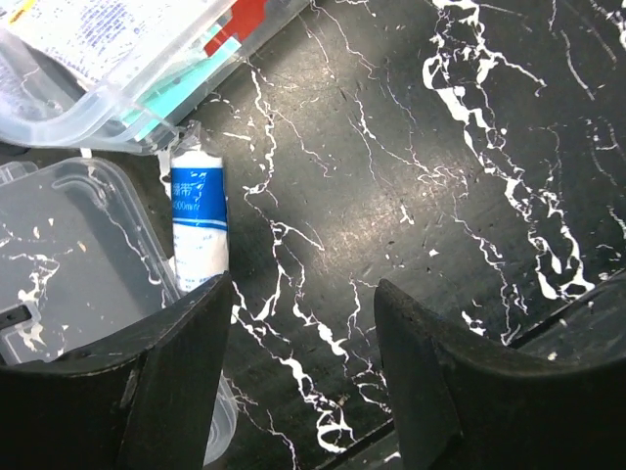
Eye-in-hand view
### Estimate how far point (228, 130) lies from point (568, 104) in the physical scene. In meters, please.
0.241m

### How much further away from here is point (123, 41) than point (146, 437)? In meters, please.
0.121m

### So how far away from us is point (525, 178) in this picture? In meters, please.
0.276m

